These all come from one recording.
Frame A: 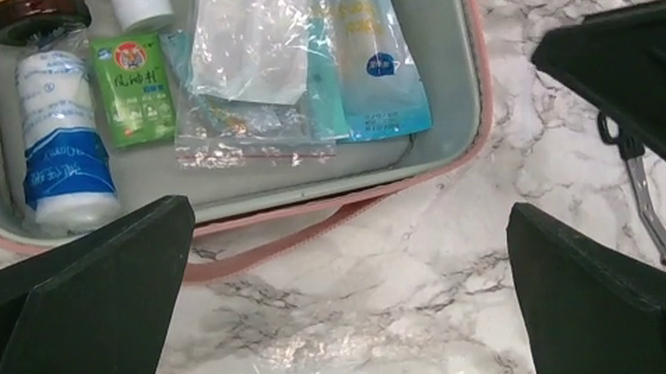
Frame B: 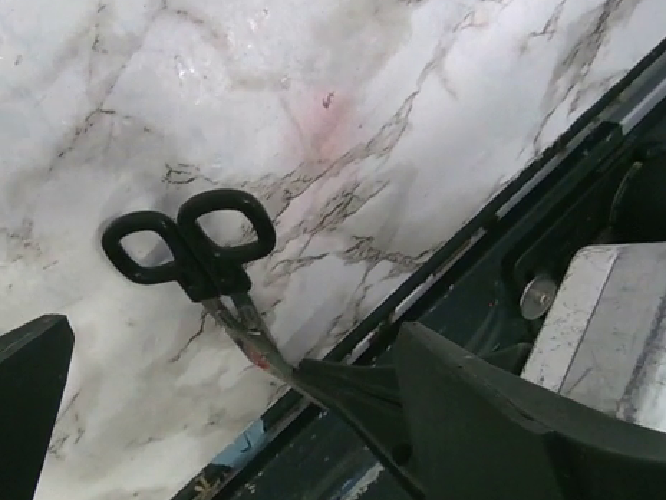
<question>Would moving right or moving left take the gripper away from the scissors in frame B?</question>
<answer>right</answer>
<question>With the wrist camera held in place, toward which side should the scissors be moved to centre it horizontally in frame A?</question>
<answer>left</answer>
